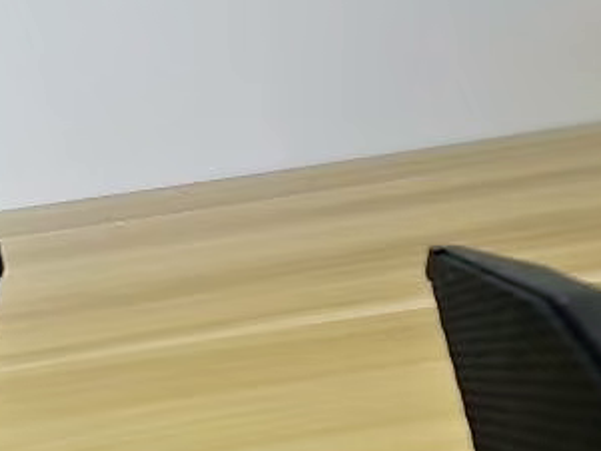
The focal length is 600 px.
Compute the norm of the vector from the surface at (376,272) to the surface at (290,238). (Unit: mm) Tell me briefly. roughly 87 mm
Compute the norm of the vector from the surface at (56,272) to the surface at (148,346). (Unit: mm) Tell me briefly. roughly 154 mm
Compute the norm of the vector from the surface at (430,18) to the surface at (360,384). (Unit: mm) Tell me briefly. roughly 460 mm
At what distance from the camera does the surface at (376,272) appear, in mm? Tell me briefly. Roughly 391 mm.
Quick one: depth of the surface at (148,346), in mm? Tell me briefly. The depth is 319 mm.
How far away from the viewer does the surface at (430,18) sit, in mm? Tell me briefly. Its depth is about 626 mm.
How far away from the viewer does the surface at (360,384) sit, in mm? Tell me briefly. The camera is 274 mm from the surface at (360,384).
